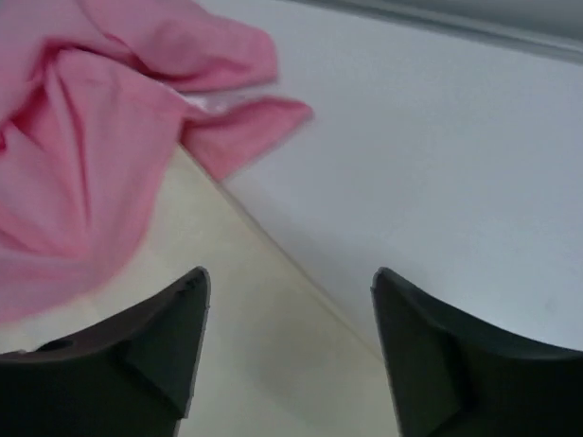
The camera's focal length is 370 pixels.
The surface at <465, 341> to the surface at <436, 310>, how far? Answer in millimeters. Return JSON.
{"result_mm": 23}
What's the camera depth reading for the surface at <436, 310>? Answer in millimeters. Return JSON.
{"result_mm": 97}
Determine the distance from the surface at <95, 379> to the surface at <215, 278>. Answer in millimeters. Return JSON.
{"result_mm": 258}
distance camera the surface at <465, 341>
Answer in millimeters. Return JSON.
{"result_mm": 75}
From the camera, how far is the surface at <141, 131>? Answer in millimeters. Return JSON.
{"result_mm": 331}
